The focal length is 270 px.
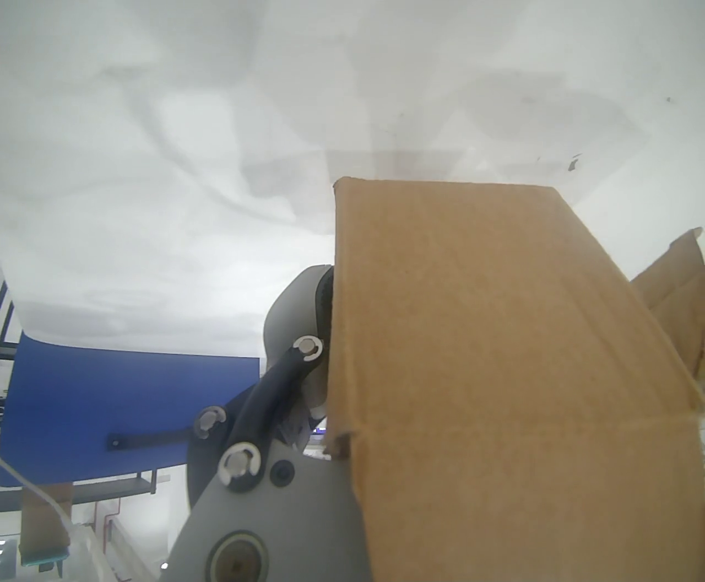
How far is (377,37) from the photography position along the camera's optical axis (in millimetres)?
73

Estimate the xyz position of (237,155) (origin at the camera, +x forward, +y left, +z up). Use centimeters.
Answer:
(10.6, 4.3, 5.5)

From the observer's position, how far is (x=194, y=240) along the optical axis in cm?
15.4

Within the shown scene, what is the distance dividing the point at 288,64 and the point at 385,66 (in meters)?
0.03

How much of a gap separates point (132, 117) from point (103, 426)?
1.580 feet

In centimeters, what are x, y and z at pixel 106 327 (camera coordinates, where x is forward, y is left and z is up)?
(28.0, 26.2, -4.1)

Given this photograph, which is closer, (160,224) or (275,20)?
(275,20)

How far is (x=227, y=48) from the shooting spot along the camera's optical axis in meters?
0.07

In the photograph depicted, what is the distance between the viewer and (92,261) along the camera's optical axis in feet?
0.52

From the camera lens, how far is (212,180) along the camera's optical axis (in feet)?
0.38

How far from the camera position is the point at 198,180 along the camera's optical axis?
11.5 centimetres

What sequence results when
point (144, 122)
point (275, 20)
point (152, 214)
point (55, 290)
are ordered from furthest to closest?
point (55, 290), point (152, 214), point (144, 122), point (275, 20)

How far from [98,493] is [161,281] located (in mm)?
1789

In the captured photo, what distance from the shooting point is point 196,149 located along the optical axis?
10.1 cm

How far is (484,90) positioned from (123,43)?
0.379 feet

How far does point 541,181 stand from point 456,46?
9.5 centimetres

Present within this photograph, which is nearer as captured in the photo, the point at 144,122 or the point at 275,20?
the point at 275,20

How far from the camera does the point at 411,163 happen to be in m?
0.12

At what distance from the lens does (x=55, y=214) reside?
11.9 centimetres

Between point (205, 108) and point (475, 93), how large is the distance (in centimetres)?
9.5

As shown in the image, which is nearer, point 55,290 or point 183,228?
point 183,228

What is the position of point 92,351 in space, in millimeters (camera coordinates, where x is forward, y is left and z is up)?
(362, 361, -89)

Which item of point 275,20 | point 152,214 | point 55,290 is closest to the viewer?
point 275,20
